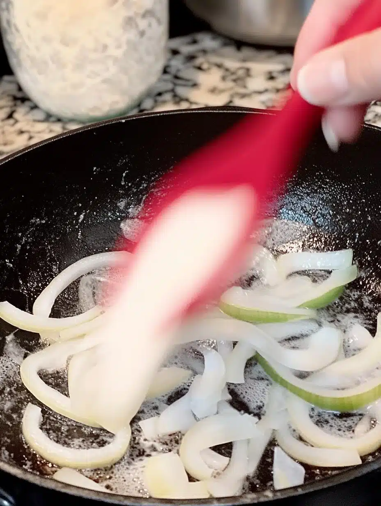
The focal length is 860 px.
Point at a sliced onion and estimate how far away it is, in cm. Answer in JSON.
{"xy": [268, 344], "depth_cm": 41.3}
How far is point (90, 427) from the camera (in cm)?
39.3
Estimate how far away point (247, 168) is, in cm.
41.7
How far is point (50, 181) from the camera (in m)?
0.464
